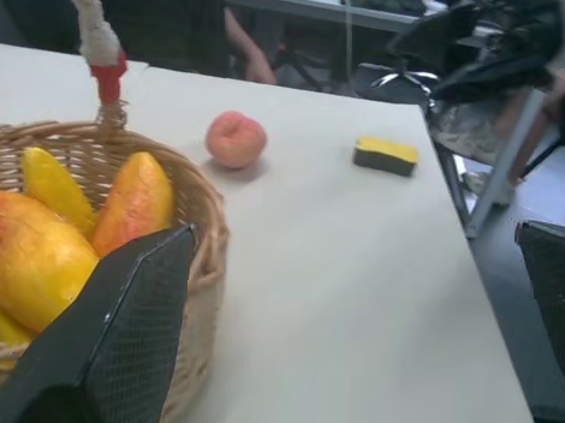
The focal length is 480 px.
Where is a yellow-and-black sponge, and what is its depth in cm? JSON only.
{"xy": [376, 154], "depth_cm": 53.0}
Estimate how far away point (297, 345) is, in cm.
33.4
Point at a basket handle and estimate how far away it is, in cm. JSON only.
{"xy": [101, 47], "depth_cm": 28.7}
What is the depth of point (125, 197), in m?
0.301
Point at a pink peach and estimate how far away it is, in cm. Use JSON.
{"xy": [235, 136], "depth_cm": 48.6}
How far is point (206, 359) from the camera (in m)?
0.279
